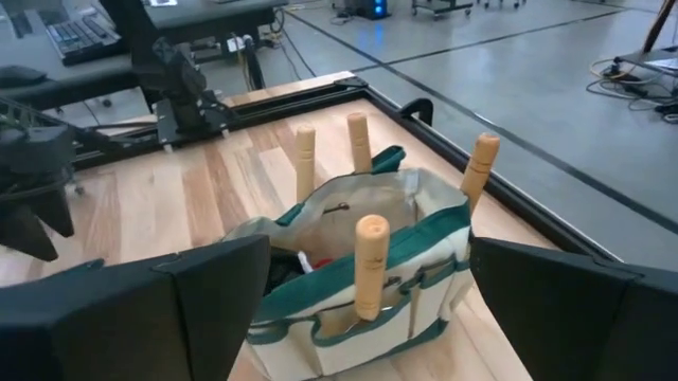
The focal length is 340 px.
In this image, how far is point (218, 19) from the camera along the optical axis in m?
0.912

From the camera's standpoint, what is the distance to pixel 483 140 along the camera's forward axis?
10.54 inches

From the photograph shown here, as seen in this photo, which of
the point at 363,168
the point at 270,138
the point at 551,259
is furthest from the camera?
the point at 270,138

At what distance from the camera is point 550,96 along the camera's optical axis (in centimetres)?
256.7

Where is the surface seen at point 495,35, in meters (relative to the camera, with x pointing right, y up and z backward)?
(1.709, 1.722, -3.758)

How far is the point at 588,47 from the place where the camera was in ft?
10.918

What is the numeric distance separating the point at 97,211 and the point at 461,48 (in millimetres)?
3730

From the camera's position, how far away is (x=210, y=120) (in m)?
0.660

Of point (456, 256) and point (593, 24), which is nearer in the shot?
point (456, 256)

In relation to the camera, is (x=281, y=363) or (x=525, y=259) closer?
(x=525, y=259)

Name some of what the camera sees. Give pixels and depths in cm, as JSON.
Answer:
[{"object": "bag", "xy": [429, 304], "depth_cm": 27.4}]

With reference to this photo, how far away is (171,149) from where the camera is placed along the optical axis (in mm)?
625

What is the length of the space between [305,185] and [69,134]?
252 mm

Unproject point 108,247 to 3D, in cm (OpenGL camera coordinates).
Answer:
(-30.3, -7.2, -44.9)

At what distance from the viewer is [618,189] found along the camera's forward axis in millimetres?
1716

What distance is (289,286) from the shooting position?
0.219 meters

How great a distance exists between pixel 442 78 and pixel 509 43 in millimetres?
1190

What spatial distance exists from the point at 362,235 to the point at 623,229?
184.1 centimetres
